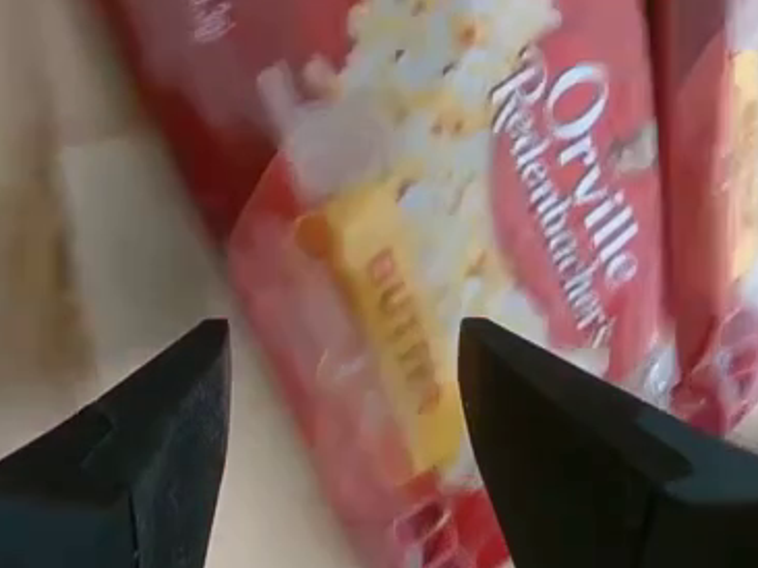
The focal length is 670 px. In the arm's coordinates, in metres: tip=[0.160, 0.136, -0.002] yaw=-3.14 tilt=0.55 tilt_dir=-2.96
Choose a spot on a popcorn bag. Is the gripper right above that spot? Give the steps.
Popcorn bag: at (369, 5)
Going straight down, the gripper lands at: (344, 335)
Gap right in the picture: about 0.004 m
Gap up in the picture: about 0.052 m
Picture right, in the arm's axes = (cos(yaw), sin(yaw)) = (cos(-3.14), sin(-3.14)) = (-1.000, -0.002)
Picture up, in the arm's axes = (-sin(yaw), cos(yaw)) = (0.002, -1.000)
Move = gap right * picture right + gap up * picture up = 0.004 * (-1.000, -0.002) + 0.052 * (0.002, -1.000) = (-0.004, -0.052) m
Goal = tip + move = (0.160, 0.136) + (-0.004, -0.052) = (0.156, 0.084) m
Length of the move = sqrt((-0.004)^2 + (-0.052)^2) = 0.052 m
Lined up (within 0.02 m)? 0.052 >= 0.02, so no
